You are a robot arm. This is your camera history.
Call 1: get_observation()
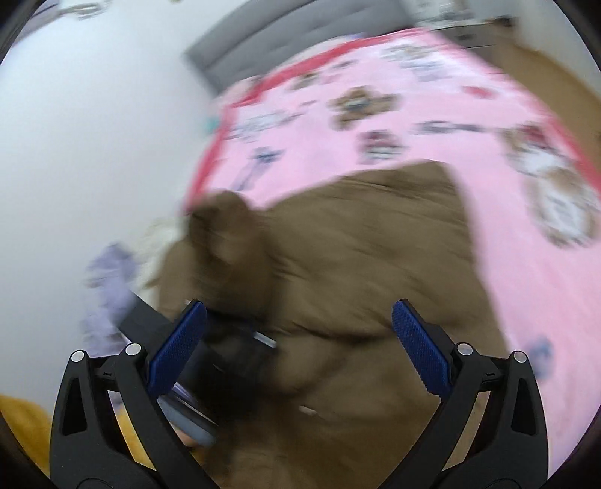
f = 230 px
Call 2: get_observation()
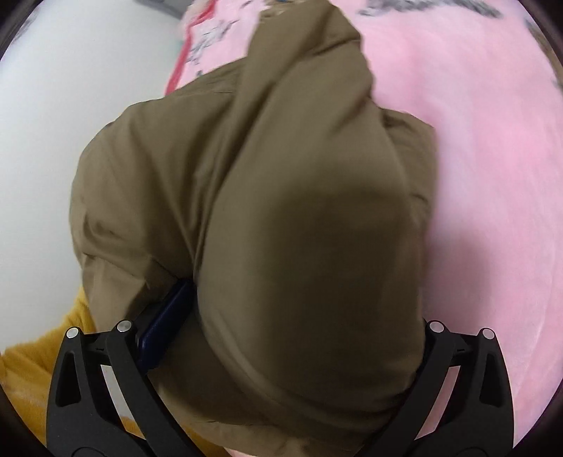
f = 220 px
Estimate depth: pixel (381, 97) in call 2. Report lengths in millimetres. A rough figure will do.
129 millimetres.
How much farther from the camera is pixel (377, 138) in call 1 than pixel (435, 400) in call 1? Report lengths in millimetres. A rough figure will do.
311 millimetres.
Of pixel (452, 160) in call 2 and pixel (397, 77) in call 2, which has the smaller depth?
Pixel (452, 160) in call 2.
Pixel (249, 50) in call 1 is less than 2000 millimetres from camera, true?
Yep.
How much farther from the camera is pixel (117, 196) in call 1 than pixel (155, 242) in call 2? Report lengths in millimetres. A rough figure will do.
683 millimetres.
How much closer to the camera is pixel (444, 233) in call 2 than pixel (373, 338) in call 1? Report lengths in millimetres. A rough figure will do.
119 millimetres.
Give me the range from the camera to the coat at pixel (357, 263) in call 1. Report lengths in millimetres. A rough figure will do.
223 millimetres.
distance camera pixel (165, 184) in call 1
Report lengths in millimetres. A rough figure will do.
1042 millimetres.
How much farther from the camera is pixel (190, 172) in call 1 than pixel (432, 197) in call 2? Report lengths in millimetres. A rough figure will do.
1102 millimetres.
